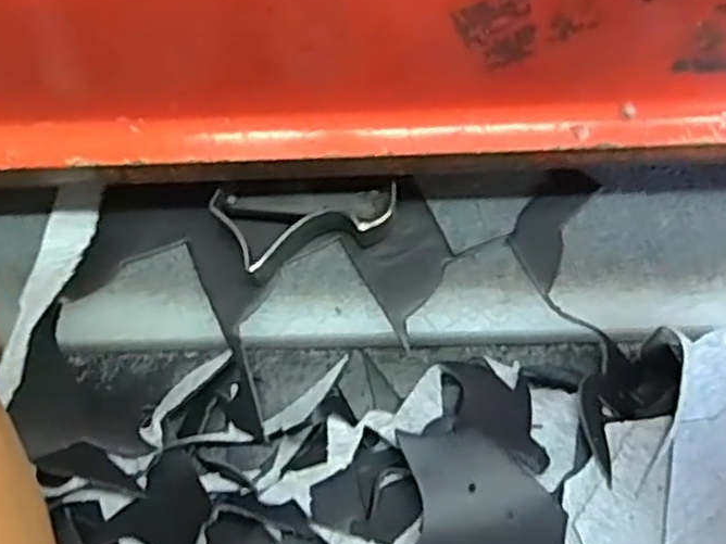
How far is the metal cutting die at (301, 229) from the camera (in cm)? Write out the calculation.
Edges: (207, 209), (398, 201)
Real size ≈ 12.0 cm
Size in pixels = sqrt((398 - 207)^2 + (209 - 201)^2) = 191 px
Focal length ≈ 780 px
Depth = focal length * real size / size in pixels = 780 * 12.0 / 191 = 49.0 cm
